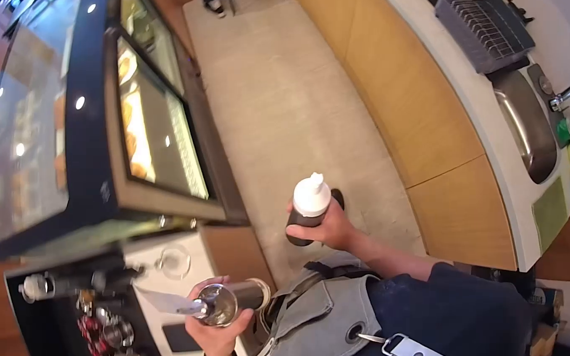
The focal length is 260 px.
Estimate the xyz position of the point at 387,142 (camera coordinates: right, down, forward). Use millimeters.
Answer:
(601, -194, 1418)

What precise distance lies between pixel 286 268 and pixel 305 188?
124.6 cm

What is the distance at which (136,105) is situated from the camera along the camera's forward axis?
80.7cm

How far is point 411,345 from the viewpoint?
0.176m

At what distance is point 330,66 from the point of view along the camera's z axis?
162.4 centimetres

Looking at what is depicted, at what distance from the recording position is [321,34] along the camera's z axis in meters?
1.680

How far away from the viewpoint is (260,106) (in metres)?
1.600

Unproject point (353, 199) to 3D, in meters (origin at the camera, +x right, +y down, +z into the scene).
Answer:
(0.396, 0.129, 1.463)

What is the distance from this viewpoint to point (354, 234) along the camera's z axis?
44.0cm

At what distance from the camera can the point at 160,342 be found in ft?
1.807

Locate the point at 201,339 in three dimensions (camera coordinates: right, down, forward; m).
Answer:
(-0.121, 0.258, 0.333)

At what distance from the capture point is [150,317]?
570mm

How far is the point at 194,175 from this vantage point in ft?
3.424

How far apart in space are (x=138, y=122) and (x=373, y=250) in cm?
83.8
